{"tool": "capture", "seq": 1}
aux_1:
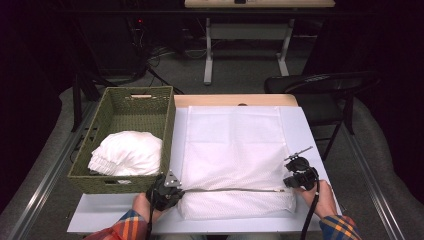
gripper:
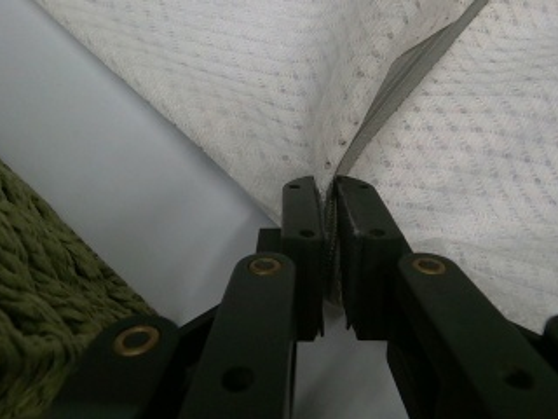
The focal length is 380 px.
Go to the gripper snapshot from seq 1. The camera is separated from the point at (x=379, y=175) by 11cm.
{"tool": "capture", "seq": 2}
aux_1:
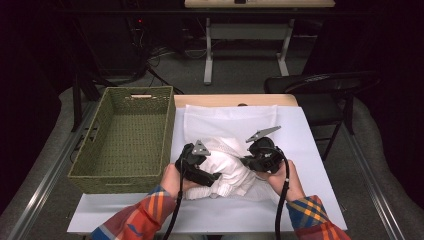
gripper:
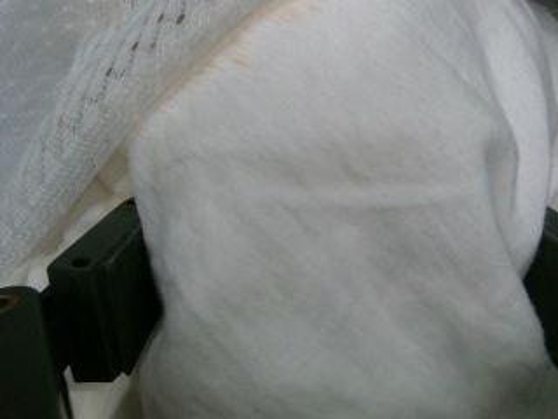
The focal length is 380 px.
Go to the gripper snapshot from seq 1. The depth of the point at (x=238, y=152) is 11cm.
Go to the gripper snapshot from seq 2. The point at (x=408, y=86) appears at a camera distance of 7cm.
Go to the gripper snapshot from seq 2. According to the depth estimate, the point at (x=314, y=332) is 7cm from the camera.
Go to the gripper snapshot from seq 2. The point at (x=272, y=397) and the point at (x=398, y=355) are 2cm apart.
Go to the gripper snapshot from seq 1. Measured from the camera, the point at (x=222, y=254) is 12cm away.
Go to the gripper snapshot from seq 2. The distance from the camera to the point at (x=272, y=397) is 7cm.
